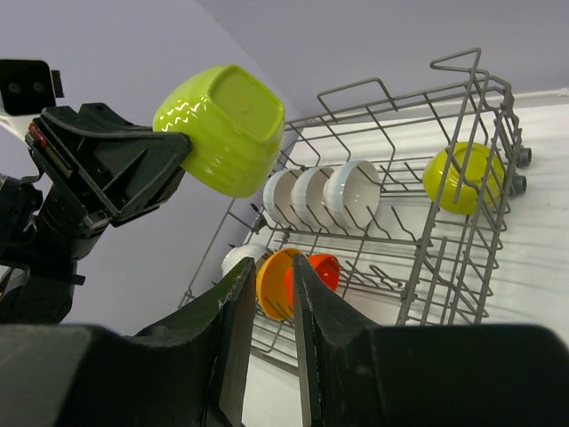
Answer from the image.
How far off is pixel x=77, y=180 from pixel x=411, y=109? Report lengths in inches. 26.5 in
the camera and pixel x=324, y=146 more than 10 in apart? yes
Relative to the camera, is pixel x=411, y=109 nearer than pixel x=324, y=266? no
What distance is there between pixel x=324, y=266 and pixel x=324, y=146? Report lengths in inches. 16.1 in
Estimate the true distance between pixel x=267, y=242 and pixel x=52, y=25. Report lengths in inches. 23.4 in
